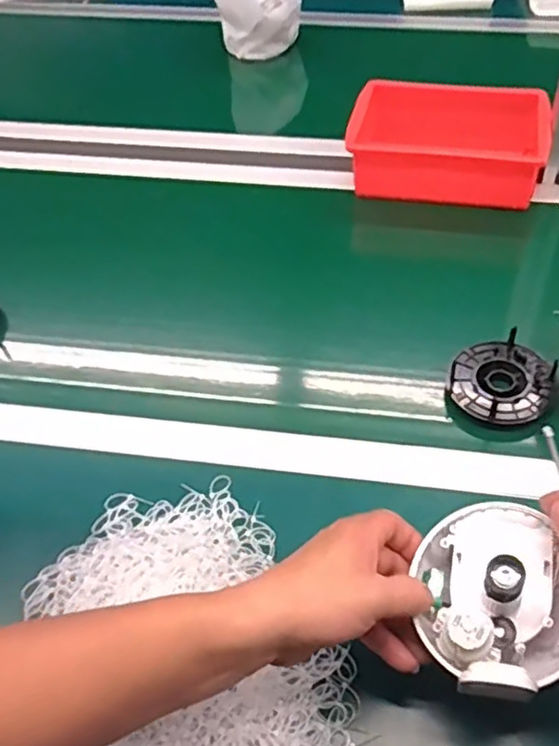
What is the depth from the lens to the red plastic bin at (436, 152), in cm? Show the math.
Opposite edges: (344, 138), (549, 151)
Actual size parallel to the image plane ~ 26.9 cm
Size in pixels = sqrt((549 - 344)**2 + (151 - 138)**2) = 205 px
Focal length ~ 650 px
Depth = focal length * actual size / size in pixels = 650 * 26.9 / 205 = 85.3 cm
